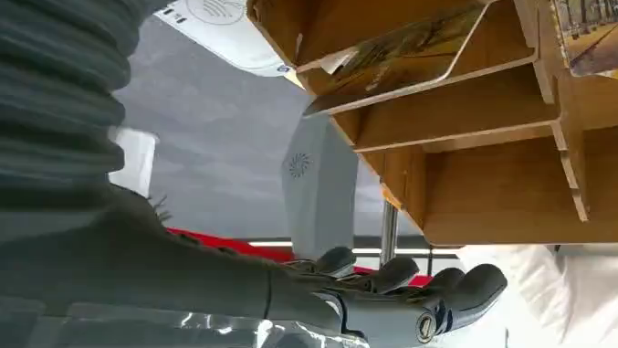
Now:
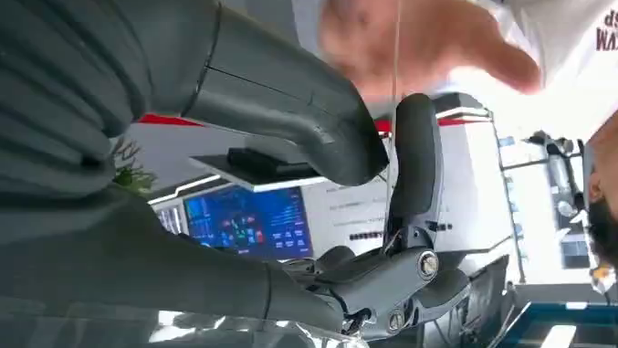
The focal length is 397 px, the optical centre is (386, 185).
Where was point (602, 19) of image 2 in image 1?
out of view
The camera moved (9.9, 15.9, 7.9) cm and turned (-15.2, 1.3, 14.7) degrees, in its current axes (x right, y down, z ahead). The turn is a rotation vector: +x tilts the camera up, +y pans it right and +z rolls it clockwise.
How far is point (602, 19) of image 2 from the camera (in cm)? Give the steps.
Same point in image 1: out of view, so can't triangulate
Depth by eye ≈ 62.7 cm
